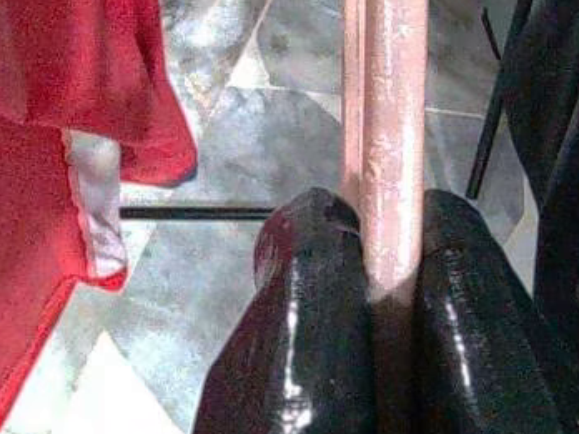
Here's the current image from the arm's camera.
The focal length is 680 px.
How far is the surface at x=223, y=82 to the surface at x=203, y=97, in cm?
4.4 cm.
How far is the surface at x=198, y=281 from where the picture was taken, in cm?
85.8 cm.
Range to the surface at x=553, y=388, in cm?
6.1 cm.
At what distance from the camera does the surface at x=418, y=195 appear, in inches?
2.9 in.
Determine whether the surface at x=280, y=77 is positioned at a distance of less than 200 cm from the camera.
Yes.
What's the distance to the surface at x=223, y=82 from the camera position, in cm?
102.9 cm.
